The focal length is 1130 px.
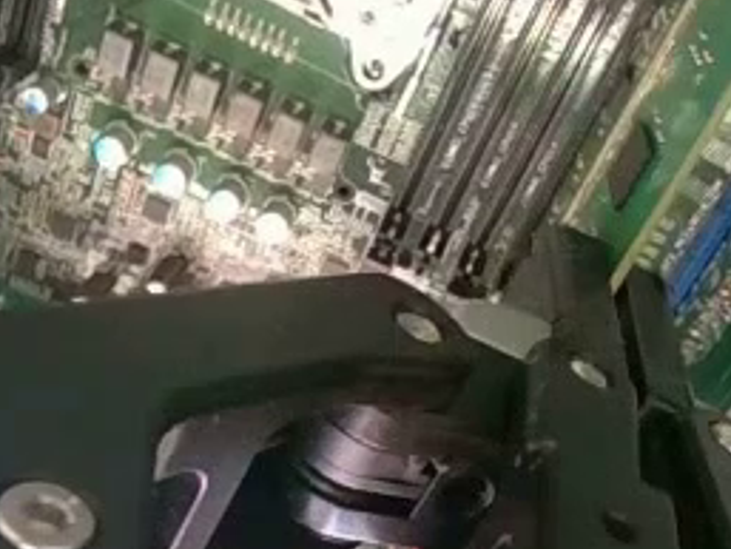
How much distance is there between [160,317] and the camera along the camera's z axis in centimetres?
10.1

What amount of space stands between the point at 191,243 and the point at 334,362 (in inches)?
7.45

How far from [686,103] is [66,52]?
0.16 meters

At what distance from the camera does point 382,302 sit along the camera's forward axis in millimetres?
123

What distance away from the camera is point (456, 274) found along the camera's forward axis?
272 mm

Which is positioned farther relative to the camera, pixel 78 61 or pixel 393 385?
pixel 78 61

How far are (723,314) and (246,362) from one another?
14.9cm

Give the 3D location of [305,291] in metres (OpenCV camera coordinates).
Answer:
(-0.006, 0.002, 0.117)

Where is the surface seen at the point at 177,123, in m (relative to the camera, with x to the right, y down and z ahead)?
(-0.043, -0.035, 0.277)

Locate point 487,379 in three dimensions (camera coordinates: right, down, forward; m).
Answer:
(0.014, 0.012, 0.128)

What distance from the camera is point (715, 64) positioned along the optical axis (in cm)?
16.6

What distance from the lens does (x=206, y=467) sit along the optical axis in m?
0.10

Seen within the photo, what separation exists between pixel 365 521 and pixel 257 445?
0.052 feet

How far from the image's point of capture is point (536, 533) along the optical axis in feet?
0.30

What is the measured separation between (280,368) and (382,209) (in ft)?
0.57

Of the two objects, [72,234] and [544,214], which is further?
[72,234]

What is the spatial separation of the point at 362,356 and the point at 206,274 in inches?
7.43

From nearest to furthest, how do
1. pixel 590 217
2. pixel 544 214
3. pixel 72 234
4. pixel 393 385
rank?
pixel 393 385 → pixel 590 217 → pixel 544 214 → pixel 72 234

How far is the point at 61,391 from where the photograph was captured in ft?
0.29

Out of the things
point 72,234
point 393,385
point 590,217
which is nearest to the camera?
point 393,385

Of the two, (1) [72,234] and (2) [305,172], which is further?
(1) [72,234]

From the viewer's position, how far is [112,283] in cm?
30.3

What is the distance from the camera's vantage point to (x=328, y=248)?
0.931ft
